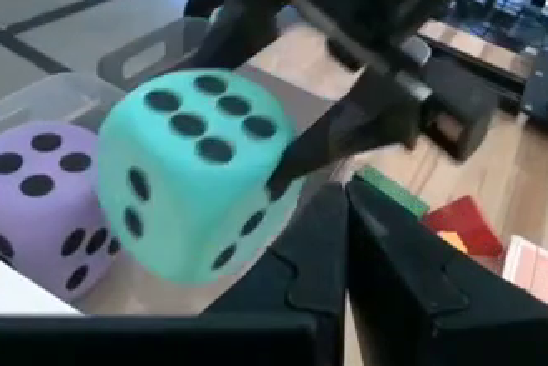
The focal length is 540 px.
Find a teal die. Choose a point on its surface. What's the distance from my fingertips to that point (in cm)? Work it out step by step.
Where the fingertips would meet: at (350, 207), depth ≈ 11.0 cm
Teal die: at (201, 175), depth ≈ 22.8 cm
Ahead = object depth − fingertip depth = 22.8 − 11.0 = 11.8 cm
Right of the fingertips ≈ -5.2 cm
Down from the fingertips ≈ 0.7 cm
Total distance = √(ahead² + right² + down²) = √(11.8² + (-5.2)² + 0.7²) = 12.9 cm
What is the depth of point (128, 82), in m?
0.44
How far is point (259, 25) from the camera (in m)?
0.30
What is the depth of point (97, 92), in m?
0.37
